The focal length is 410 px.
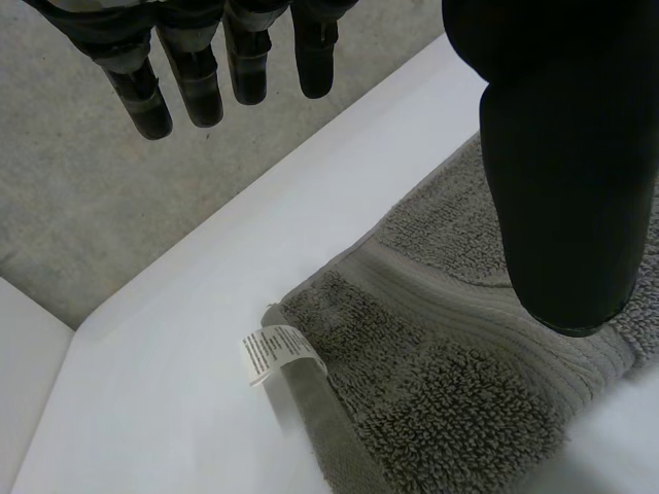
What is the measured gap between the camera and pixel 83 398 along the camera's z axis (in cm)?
41.7

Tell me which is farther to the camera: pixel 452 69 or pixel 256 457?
pixel 452 69

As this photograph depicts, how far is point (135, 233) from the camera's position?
24.95 inches

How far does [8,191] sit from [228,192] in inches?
11.78

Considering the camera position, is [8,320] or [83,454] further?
[8,320]

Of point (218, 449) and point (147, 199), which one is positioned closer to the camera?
point (218, 449)

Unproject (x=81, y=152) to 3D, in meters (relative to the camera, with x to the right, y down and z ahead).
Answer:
(-0.356, -0.140, 0.574)

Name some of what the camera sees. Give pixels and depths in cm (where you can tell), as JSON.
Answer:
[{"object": "table", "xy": [185, 412], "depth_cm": 29.9}, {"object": "small white care label", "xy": [270, 356]}]

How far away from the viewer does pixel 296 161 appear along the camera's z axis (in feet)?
2.049

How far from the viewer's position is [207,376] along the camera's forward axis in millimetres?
318

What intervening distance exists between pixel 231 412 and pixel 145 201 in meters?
0.456

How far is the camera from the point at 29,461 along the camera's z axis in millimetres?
384

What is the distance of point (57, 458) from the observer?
1.173 feet

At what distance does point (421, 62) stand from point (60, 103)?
0.536 m

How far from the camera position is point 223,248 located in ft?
1.677

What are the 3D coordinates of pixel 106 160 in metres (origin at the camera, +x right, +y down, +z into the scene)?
(-0.328, -0.133, 0.588)

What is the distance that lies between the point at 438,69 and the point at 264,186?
306 mm

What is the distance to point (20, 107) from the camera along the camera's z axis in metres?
0.532
